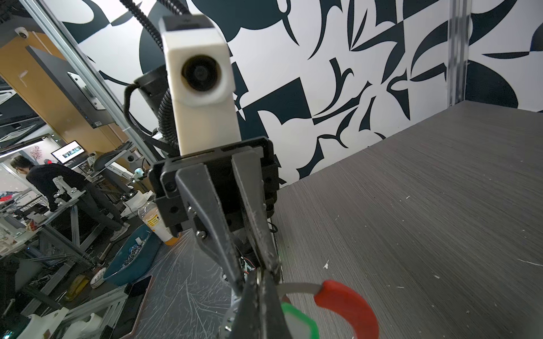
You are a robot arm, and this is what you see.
am i right that the spot at pixel [278, 118] is further from camera than the spot at pixel [234, 128]
Write 1 for yes and 0 for no. -> 1
Tell me how far into the scene the spot at pixel [432, 130] sits, measured from the camera. Reply in plain English. -> The camera's distance to the spot at pixel [432, 130] comes out to 57.6 cm.
How far into the scene is the spot at pixel [276, 281], counting from the camera? Reply in plain English. -> The camera's distance to the spot at pixel [276, 281] comes out to 9.4 cm.
So how much further back is the spot at pixel [93, 110] than the spot at pixel [402, 308], then? Reply in plain English. -> The spot at pixel [93, 110] sits deeper in the scene than the spot at pixel [402, 308], by 29.4 cm.
Estimate how far from the lens the spot at pixel [462, 138] is. Reply in plain English. -> The spot at pixel [462, 138] sits 50.8 cm from the camera.
